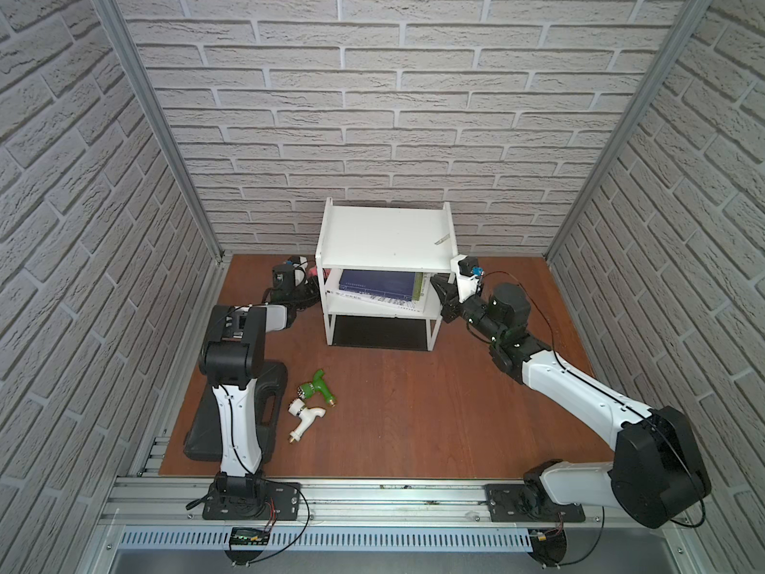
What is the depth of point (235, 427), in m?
0.613
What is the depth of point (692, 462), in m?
0.433
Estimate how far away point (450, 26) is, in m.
0.747
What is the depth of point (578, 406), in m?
0.513
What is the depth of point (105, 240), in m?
0.728
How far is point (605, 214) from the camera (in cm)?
99.5
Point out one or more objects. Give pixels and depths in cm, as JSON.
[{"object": "green toy drill", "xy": [306, 390], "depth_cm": 88.3}, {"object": "small green circuit board", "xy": [238, 535], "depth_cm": 73.5}, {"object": "round black connector puck", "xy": [549, 547], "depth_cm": 71.2}, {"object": "aluminium front rail", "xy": [361, 505], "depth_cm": 76.8}, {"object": "white plastic faucet", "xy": [306, 415], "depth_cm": 85.9}]
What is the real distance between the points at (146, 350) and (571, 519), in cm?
104.1
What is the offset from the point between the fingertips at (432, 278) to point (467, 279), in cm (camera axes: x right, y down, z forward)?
4.3, 0.4, -12.7
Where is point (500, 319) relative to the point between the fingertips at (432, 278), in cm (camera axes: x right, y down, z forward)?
9.3, 7.9, -16.0
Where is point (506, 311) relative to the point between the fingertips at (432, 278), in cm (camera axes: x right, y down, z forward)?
9.6, 6.2, -17.9
